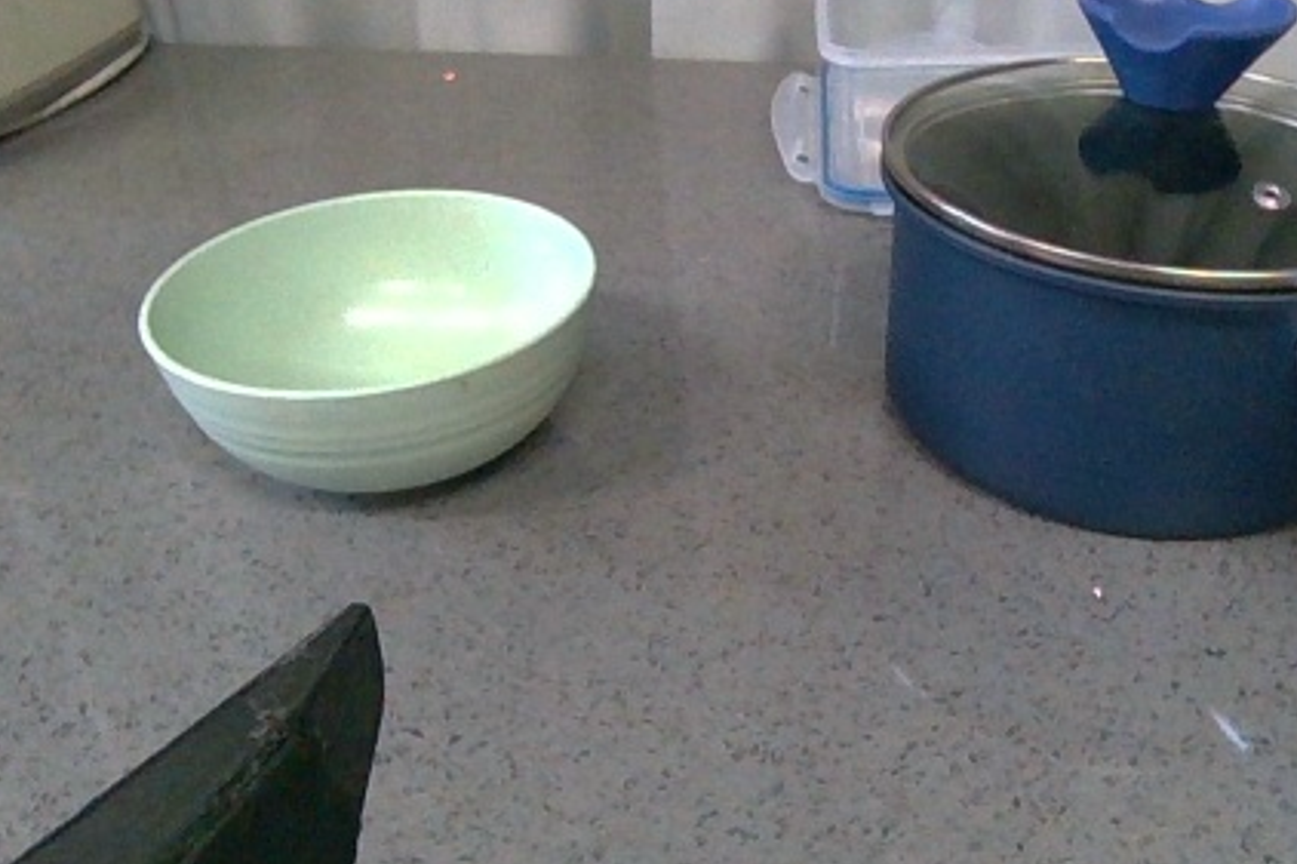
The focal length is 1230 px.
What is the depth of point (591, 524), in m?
0.358
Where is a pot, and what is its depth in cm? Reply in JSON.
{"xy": [1184, 281], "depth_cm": 30.1}
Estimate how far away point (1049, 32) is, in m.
0.701
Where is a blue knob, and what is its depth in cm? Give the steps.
Position in the image: (1178, 50)
Endpoints: (1101, 41), (1273, 41)
Size in pixels = 1273 − 1101 = 172 px
Physical size ≈ 4.6 cm
Depth = focal length × physical size ÷ size in pixels = 1230 × 4.6 ÷ 172 = 32.9 cm
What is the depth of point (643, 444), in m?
0.393
